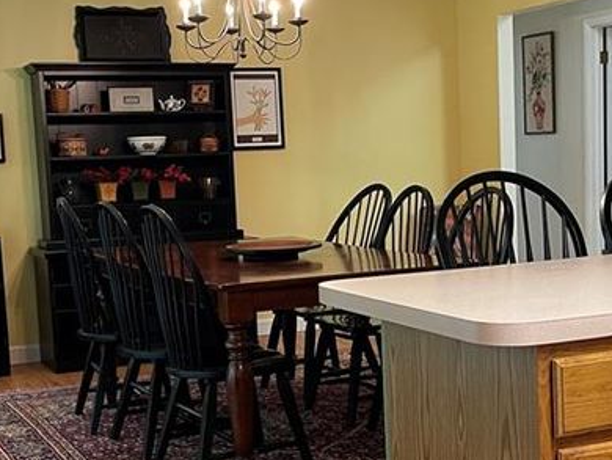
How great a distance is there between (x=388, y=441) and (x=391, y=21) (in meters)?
5.44

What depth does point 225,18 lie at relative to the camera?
22.6 ft

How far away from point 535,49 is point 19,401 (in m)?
4.13

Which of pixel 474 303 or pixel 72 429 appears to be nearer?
pixel 474 303

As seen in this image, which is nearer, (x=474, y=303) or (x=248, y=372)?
(x=474, y=303)

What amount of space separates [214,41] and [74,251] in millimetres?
2298

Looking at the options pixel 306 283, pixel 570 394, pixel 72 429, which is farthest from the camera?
pixel 72 429

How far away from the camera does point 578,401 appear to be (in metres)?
1.79

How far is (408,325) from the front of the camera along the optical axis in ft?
6.60

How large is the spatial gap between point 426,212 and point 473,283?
2605 millimetres

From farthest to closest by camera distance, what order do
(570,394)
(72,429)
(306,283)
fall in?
1. (72,429)
2. (306,283)
3. (570,394)

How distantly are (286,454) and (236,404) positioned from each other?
590mm

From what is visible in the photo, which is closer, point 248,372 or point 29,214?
point 248,372

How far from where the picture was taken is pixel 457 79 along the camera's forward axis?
7611mm

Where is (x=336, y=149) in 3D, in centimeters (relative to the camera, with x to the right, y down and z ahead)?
(20, -52, 726)

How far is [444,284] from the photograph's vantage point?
7.36ft

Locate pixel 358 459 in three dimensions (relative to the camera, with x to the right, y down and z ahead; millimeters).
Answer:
(194, 843, 4072)

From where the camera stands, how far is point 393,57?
7.40 m

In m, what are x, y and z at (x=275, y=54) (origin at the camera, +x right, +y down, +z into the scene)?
(-0.18, -1.08, 6.99)

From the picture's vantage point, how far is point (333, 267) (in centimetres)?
399

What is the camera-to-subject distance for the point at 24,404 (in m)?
5.33

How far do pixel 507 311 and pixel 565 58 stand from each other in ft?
19.0

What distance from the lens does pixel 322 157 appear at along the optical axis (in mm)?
7237
